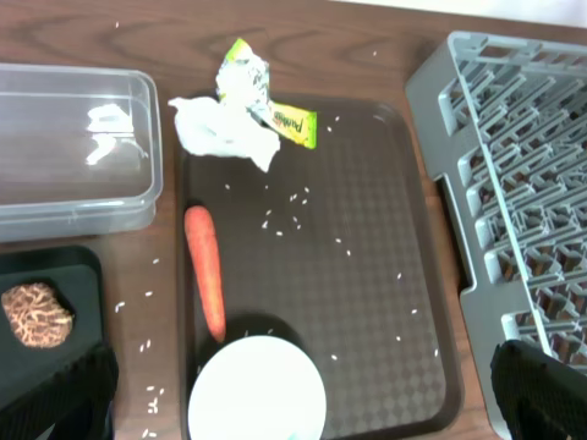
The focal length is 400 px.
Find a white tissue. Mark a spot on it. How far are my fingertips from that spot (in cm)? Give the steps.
Where the fingertips would meet: at (303, 360), depth: about 9.5 cm
White tissue: at (219, 130), depth: about 44.9 cm
Ahead = object depth - fingertip depth = 44.9 - 9.5 = 35.4 cm
Right of the fingertips: about -9.9 cm
Down from the fingertips: about -13.6 cm
Straight-line distance = sqrt(ahead^2 + right^2 + down^2) = sqrt(35.4^2 + (-9.9)^2 + (-13.6)^2) = 39.2 cm
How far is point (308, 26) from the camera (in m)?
0.57
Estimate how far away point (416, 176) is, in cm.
52.4
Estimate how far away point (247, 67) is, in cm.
44.8
